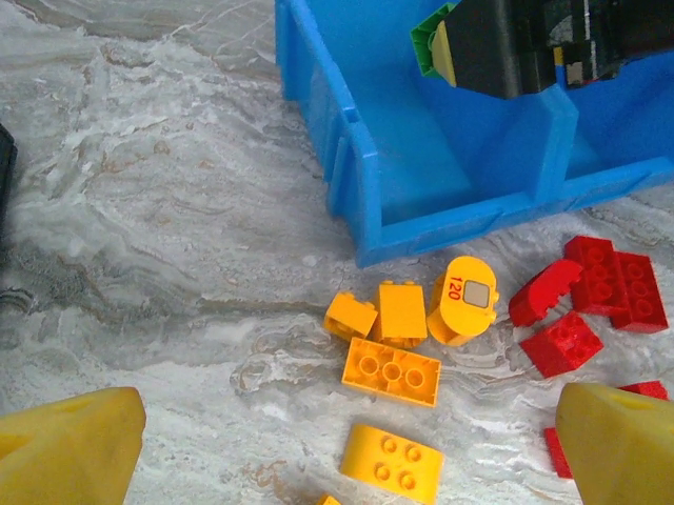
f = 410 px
Would the left arm have the shorter reach to the red bricks at (x=591, y=305), if arms stood at the photo's left and right edges? -> no
Does nudging the red bricks at (x=591, y=305) toward the left edge of the picture mean closing in on the orange bricks at (x=390, y=368) sideways? -> yes
